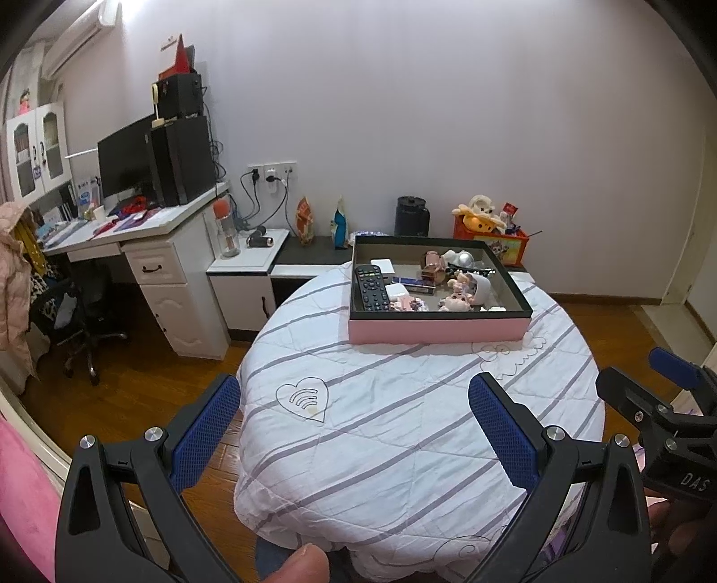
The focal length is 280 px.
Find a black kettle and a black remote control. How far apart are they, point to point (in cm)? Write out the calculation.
Black kettle: pixel (412, 213), depth ≈ 114.2 cm
Black remote control: pixel (369, 276), depth ≈ 46.9 cm
Difference across the image ≈ 39.4 cm
Depth difference = 114.2 − 46.9 = 67.3 cm
Total distance = √(difference across the image² + depth difference²) = √(39.4² + 67.3²) = 78.0 cm
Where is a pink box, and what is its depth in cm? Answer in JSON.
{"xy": [407, 251], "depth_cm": 55.3}
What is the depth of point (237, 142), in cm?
110.8
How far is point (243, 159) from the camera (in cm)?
116.1
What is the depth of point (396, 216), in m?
1.222
